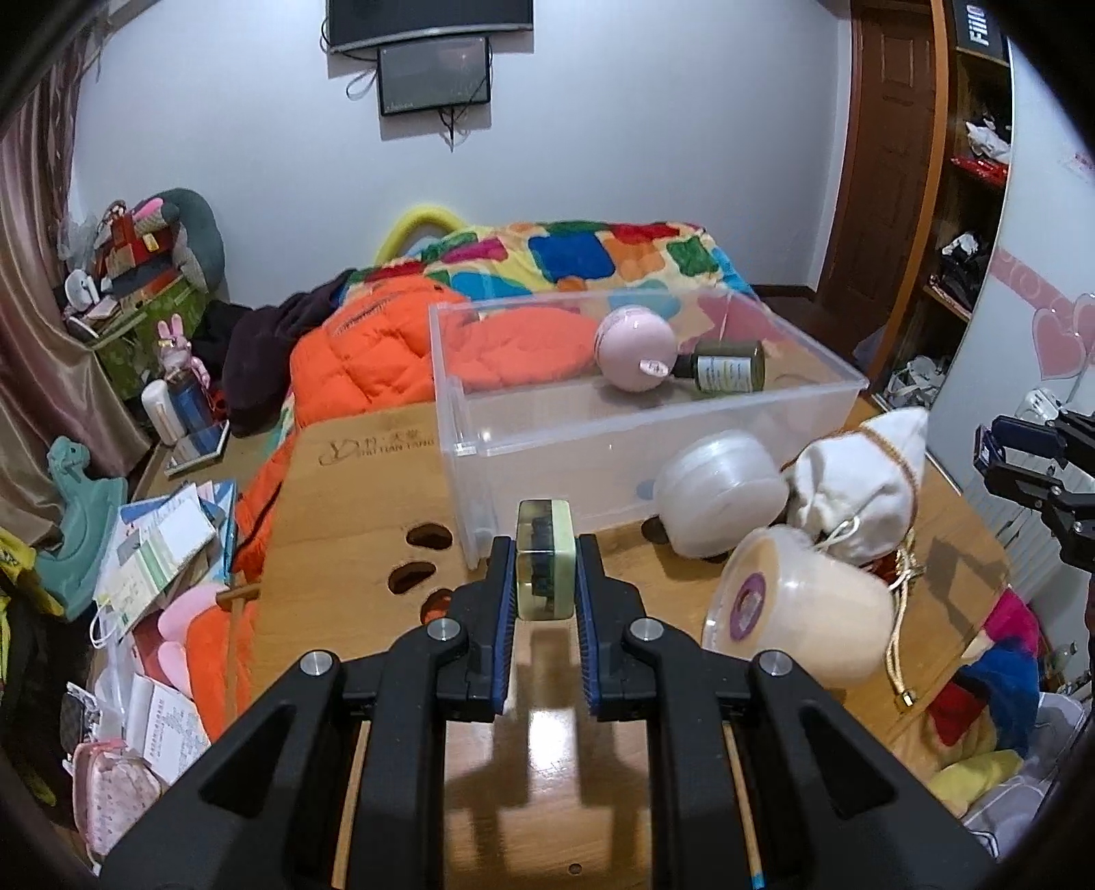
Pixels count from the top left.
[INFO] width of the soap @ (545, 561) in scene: 0.015 meters
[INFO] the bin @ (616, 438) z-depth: 0.176 meters
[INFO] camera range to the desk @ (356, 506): 0.235 meters
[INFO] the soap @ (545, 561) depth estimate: 0.101 meters
